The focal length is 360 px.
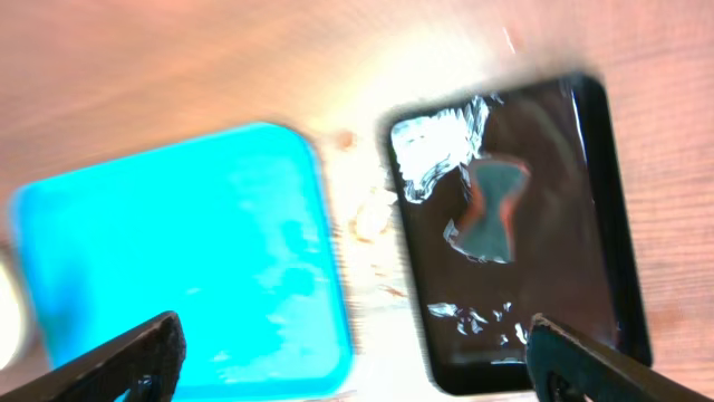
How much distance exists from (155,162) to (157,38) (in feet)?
0.481

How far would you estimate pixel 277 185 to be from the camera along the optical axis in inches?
15.87

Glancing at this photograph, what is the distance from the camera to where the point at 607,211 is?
0.325 meters

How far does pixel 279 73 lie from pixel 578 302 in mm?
381

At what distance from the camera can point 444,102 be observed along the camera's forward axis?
14.02 inches

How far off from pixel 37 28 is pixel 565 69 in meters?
0.628

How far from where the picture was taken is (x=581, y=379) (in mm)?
74

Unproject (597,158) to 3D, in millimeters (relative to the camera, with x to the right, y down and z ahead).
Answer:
(219, -37, 323)

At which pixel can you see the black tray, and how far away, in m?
(570, 268), 0.341 m

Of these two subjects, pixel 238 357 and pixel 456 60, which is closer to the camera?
pixel 456 60

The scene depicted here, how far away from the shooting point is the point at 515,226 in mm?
349

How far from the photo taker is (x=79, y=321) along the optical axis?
486 millimetres

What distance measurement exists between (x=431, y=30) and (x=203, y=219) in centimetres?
32.6

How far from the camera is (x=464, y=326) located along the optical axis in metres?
0.369

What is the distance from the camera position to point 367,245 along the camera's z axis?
38.7 cm

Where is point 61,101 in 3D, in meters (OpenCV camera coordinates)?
(-0.380, -0.128, 0.466)

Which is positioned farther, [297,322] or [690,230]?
[297,322]

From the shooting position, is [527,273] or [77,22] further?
[77,22]
